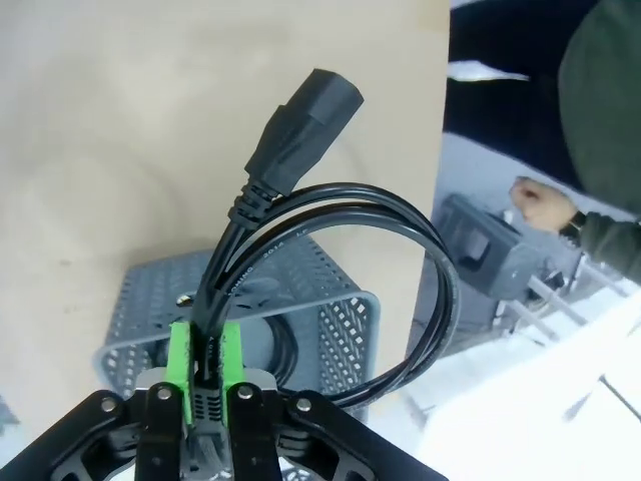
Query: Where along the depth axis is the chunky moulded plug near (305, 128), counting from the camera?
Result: 10.9 cm
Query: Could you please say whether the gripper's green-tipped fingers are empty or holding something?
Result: Holding something
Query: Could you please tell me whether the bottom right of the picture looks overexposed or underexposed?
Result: Overexposed
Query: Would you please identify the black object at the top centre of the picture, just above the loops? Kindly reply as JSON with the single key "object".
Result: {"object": "power cable connector"}
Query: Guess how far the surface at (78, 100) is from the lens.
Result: 29.3 cm
